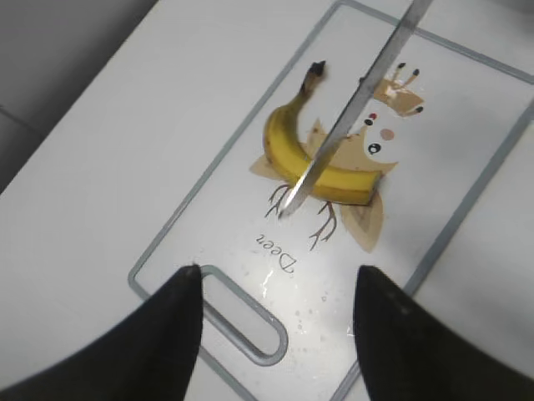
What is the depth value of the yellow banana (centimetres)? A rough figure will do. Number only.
37
